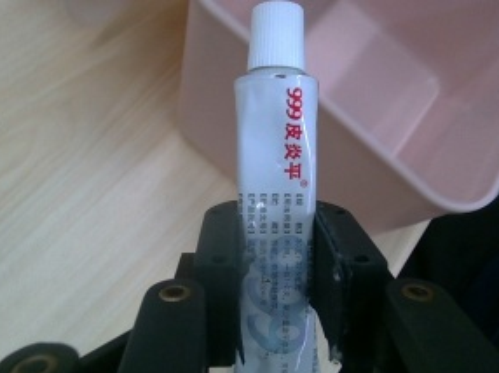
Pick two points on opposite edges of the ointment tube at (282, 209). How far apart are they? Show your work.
Physical span ≈ 2.0 cm
Opposite edges: (238, 209), (314, 209)
Span in the image = 314 - 238 = 76 px
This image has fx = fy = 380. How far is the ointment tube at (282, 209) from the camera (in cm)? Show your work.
Depth = focal length · physical span / span in the image = 380 · 2.0 / 76 = 10.0 cm
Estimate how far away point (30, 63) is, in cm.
25.1
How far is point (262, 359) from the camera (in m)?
0.097
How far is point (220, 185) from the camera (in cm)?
26.1
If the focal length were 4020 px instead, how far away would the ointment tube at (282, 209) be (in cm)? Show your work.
Depth = focal length · physical span / span in the image = 4020 · 2.0 / 76 = 105.8 cm
